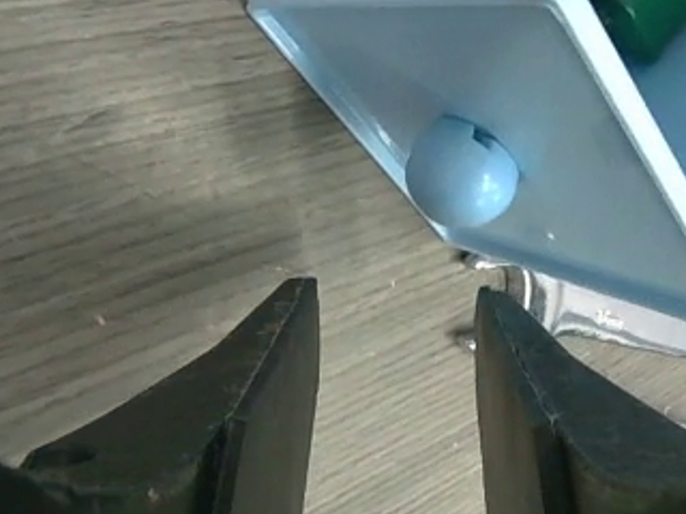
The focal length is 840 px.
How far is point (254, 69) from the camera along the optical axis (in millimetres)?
155

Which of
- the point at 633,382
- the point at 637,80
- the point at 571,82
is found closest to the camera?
the point at 571,82

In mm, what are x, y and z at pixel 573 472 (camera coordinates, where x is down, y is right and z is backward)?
(18, 19, -69)

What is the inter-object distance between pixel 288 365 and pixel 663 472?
0.05 metres

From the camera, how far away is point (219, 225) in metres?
0.16

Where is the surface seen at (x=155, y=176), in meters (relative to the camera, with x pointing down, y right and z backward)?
(-0.014, -0.033, -0.149)

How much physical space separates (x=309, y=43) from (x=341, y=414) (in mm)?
80

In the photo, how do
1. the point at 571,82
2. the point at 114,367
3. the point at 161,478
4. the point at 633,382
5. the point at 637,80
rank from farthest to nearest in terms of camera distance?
the point at 633,382
the point at 637,80
the point at 114,367
the point at 571,82
the point at 161,478

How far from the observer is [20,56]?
0.434ft

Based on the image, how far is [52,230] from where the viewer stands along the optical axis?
0.14 m

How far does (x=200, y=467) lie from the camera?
7.1cm

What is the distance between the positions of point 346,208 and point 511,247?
1.36 inches

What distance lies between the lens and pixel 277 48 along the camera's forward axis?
0.15 metres

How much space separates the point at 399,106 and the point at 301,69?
22 mm

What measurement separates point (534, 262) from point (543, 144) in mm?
48

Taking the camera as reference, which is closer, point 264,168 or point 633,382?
point 264,168

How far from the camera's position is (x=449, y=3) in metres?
0.11

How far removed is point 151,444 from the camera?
8.0cm

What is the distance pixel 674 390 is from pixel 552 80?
185mm

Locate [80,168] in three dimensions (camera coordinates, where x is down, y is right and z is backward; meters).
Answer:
(-0.015, -0.043, -0.141)

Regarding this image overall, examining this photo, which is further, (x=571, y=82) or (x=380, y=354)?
(x=380, y=354)

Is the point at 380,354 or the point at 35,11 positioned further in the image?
the point at 380,354

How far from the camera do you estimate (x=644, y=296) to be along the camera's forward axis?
145 millimetres
